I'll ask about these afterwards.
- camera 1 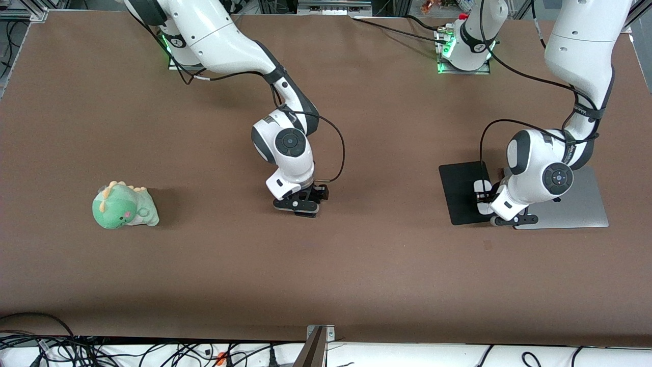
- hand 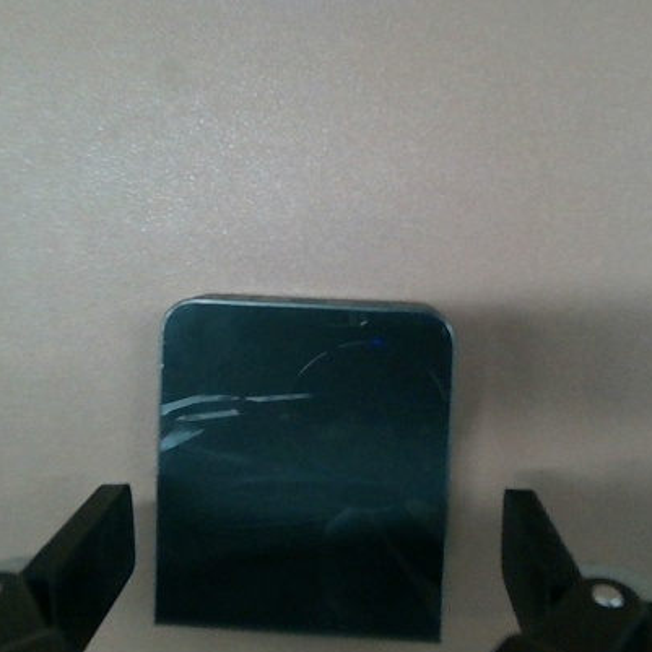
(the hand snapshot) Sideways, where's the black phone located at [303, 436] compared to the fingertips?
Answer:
Taken left-right from the claw, the black phone located at [303, 436] is located 0.005 m to the left.
